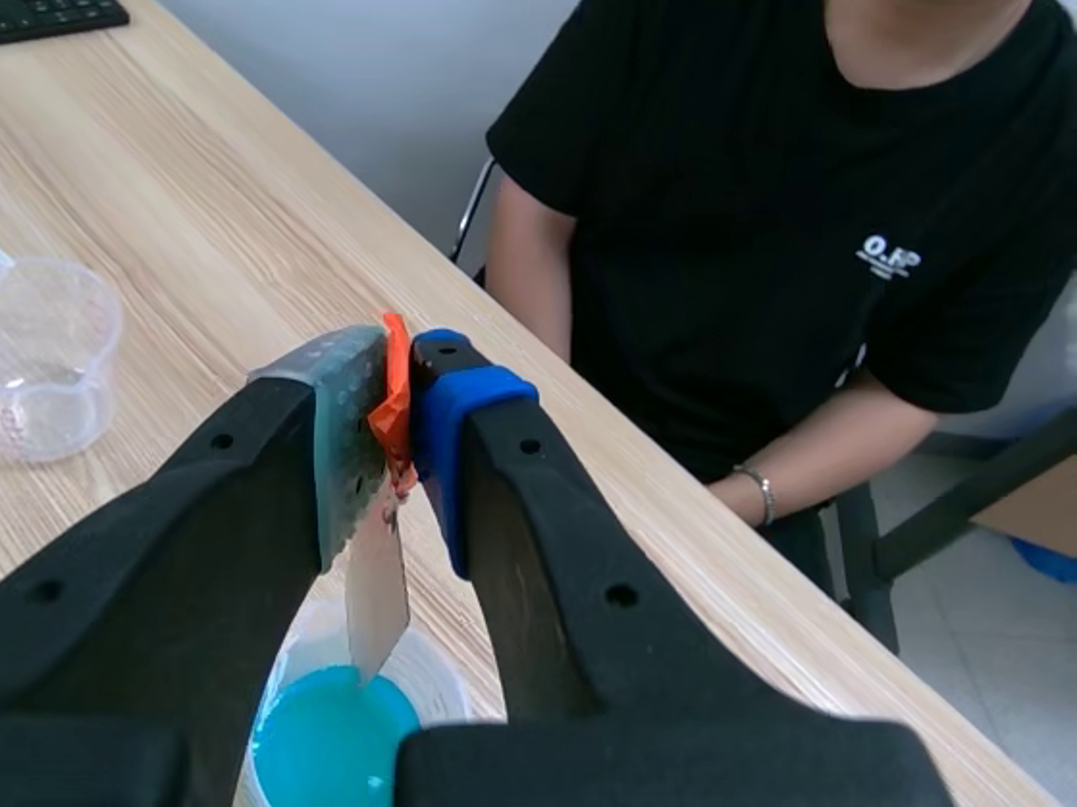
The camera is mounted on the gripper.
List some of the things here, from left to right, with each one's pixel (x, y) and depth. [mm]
- cup with blue liquid: [322, 736]; 361 mm
- clear plastic cup: [453, 711]; 332 mm
- black chair: [873, 559]; 1327 mm

